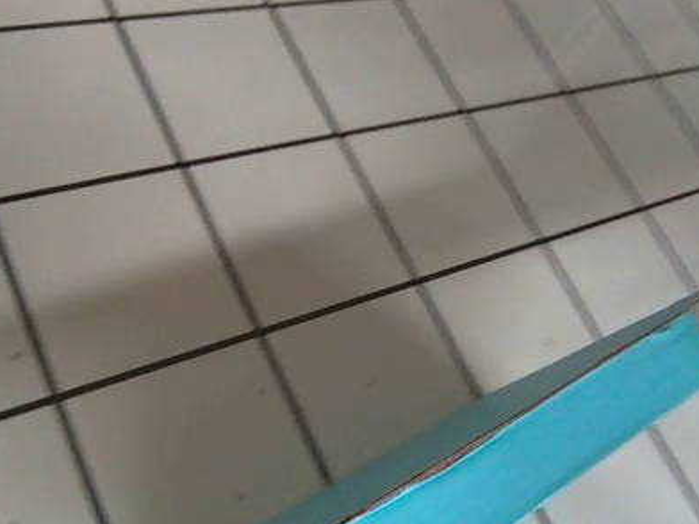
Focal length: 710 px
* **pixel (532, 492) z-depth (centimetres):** 20.6
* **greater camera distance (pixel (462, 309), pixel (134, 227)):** pixel (462, 309)
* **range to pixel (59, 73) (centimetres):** 36.7
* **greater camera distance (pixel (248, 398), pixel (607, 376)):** pixel (248, 398)
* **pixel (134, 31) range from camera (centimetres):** 40.1
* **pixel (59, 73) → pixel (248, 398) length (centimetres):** 19.8
